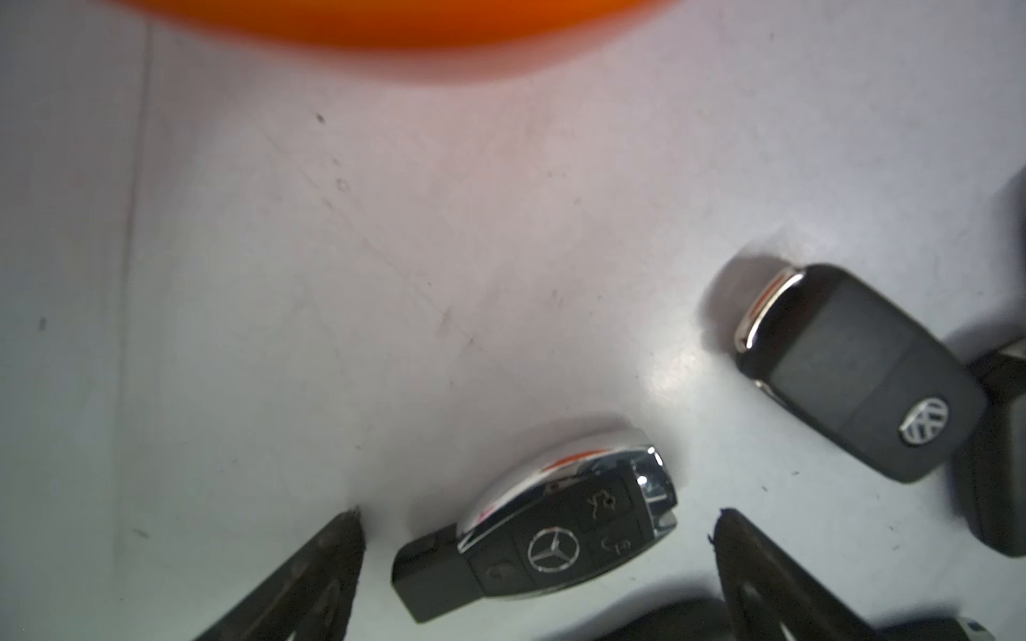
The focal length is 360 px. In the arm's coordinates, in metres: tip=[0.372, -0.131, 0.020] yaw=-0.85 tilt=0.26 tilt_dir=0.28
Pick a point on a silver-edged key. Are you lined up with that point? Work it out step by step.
Silver-edged key: pixel (550, 532)
Spot straight below the gripper: (527, 523)
Error right in the image ≈ 0.005 m
Error up in the image ≈ 0.002 m
Image right, in the arm's axes = (cos(yaw), sin(yaw)) = (cos(-0.85), sin(-0.85)) = (0.660, -0.751)
Image up, in the arm's axes = (-sin(yaw), cos(yaw)) = (0.751, 0.660)
Move = error right × image right + error up × image up = 0.005 × (0.660, -0.751) + 0.002 × (0.751, 0.660) = (0.005, -0.002) m
New position = tip + move = (0.372, -0.131) + (0.005, -0.002) = (0.377, -0.133) m
Length of the move = √(0.005² + (-0.002)²) = 0.005 m
Lined up (within 0.02 m)? 0.005 < 0.02, so yes
